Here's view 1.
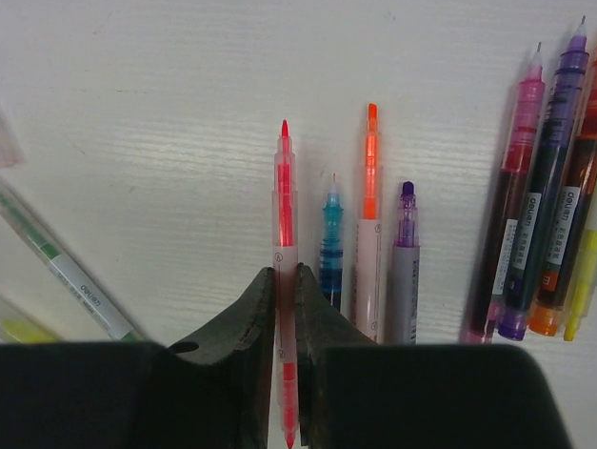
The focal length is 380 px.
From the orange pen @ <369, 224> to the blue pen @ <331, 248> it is 2 cm.
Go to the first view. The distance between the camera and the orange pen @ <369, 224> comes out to 15 cm.
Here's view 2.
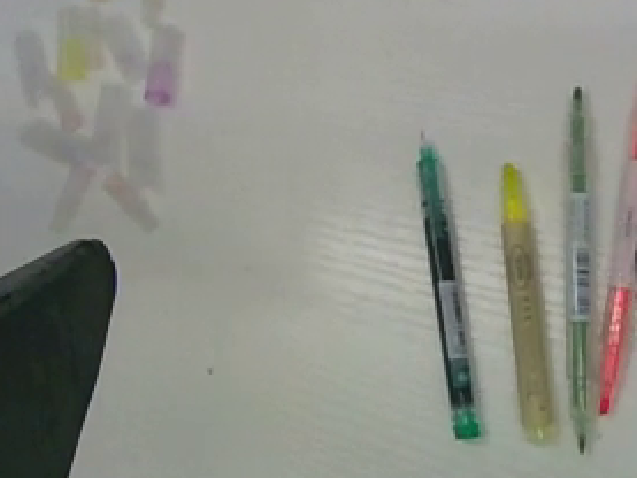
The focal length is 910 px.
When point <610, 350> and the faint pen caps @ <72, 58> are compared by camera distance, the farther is the faint pen caps @ <72, 58>.
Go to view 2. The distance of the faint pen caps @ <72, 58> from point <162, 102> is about 7 cm.
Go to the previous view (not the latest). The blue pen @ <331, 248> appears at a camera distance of 15 cm.
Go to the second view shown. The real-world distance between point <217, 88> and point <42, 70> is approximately 11 cm.
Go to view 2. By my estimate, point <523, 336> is 34 cm from the camera.
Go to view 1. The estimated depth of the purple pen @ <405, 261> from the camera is 15 cm.
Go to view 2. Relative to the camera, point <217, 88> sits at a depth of 43 cm.
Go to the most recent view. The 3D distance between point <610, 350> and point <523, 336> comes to 3 cm.
